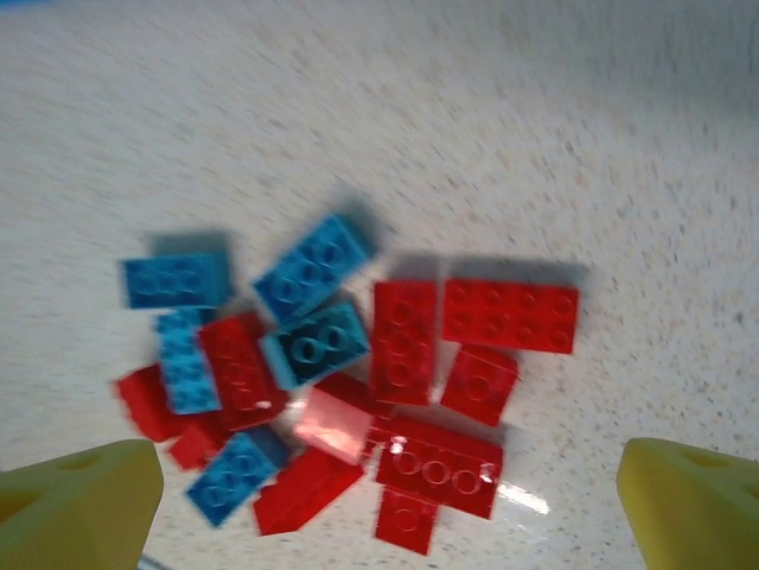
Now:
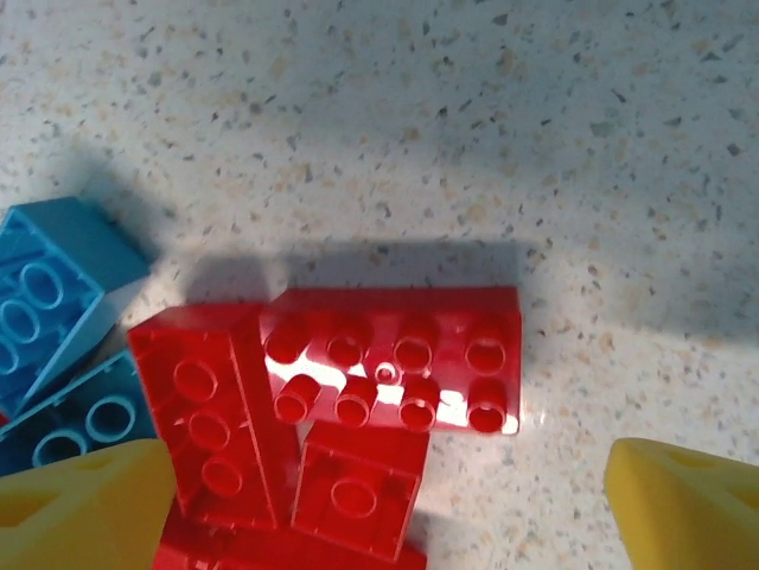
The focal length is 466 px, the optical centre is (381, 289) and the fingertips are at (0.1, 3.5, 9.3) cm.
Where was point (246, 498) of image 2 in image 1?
[412, 387]
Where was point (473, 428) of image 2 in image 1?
[552, 345]
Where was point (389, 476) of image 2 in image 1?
[500, 372]
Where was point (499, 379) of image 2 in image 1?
[568, 321]
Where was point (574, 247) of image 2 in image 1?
[606, 268]
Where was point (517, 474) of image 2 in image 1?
[564, 398]
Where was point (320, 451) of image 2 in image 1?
[463, 358]
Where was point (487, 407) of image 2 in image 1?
[561, 334]
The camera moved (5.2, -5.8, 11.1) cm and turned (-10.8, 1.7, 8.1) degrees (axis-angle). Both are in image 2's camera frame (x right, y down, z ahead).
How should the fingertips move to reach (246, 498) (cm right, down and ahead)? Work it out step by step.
Match in image 1: (412, 387)
Lens distortion: small
Without the rotation = (412, 387) rotated by (10.8, -1.7, -8.1) degrees = (405, 294)
Parallax in y = 294 − 498 = -204 px
Pixels from centre = 294 − 289 = 5 px
Depth = (focal length × move down − pixels from centre × move ahead) ÷ parallax = (466 × (-5.8) − 5 × 11.1) ÷ (-204) = (-2702.8 − 55.5) ÷ (-204) = -2758.3 ÷ (-204) = 13.5 cm
Right of the camera = (x − centre x) × depth ÷ focal length = (246 − 381) × 13.5 ÷ 466 = -3.9 cm
Down from the camera = (y − centre y) × depth ÷ focal length = (498 − 289) × 13.5 ÷ 466 = 6.1 cm
From the fingertips = (right, down, depth) − fingertips = (-3.9, 6.1, 13.5) − (0.1, 3.5, 9.3) = (-4.0, 2.6, 4.2) cm
Between the fingers? no
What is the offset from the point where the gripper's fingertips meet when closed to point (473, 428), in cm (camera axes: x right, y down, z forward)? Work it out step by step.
Match in image 1: (552, 345)
Lens distortion: small
Without the rotation = (552, 345) rotated by (10.8, -1.7, -8.1) degrees = (536, 234)
Parallax in y = 234 − 428 = -194 px
Pixels from centre = 234 − 289 = -55 px
Depth = (focal length × move down − pixels from centre × move ahead) ÷ parallax = (466 × (-5.8) − (-55) × 11.1) ÷ (-194) = (-2702.8 − (-610.5)) ÷ (-194) = -2092.3 ÷ (-194) = 10.8 cm
Right of the camera = (x − centre x) × depth ÷ focal length = (473 − 381) × 10.8 ÷ 466 = 2.1 cm
Down from the camera = (y − centre y) × depth ÷ focal length = (428 − 289) × 10.8 ÷ 466 = 3.2 cm
From the fingertips = (right, down, depth) − fingertips = (2.1, 3.2, 10.8) − (0.1, 3.5, 9.3) = (2.0, -0.3, 1.5) cm
Between the fingers? maybe
